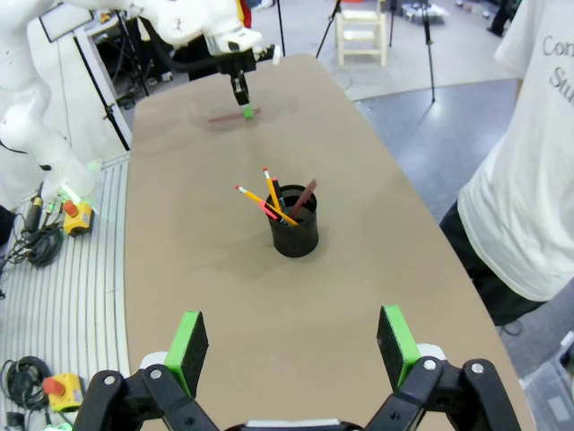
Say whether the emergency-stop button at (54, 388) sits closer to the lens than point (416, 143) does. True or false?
True
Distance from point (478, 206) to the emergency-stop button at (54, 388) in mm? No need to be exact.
978 millimetres
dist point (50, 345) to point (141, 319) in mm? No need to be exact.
394 millimetres
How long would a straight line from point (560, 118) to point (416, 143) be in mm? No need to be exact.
1773 millimetres
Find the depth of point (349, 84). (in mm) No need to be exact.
2463 millimetres
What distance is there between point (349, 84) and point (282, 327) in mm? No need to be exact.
2414 millimetres
